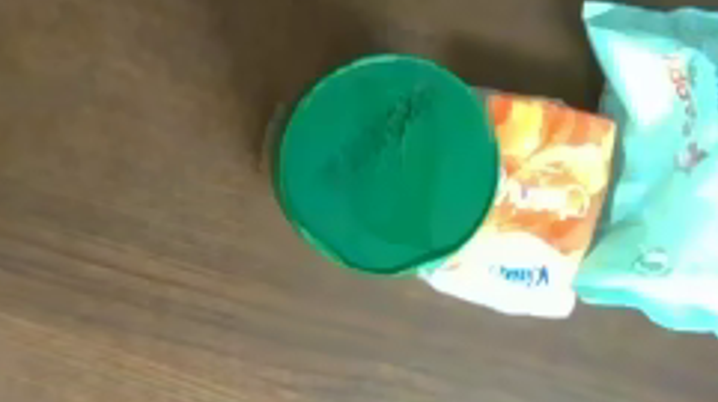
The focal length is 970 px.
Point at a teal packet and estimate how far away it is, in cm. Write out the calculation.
Pixel: (692, 61)
Edges: (677, 329), (687, 11)
Size in the image = sqrt((687 - 677)**2 + (329 - 11)**2) = 318 px
Real size ~ 11.6 cm
Depth = focal length * real size / size in the image = 970 * 11.6 / 318 = 35.4 cm
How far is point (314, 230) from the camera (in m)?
0.28
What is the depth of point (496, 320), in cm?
37.3
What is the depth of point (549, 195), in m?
0.34
